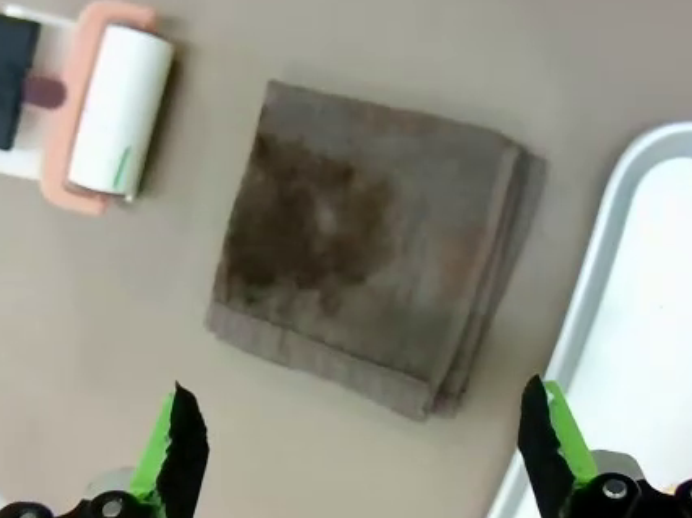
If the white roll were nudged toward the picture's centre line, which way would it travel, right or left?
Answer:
right
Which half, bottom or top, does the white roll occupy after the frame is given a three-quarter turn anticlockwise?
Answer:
top
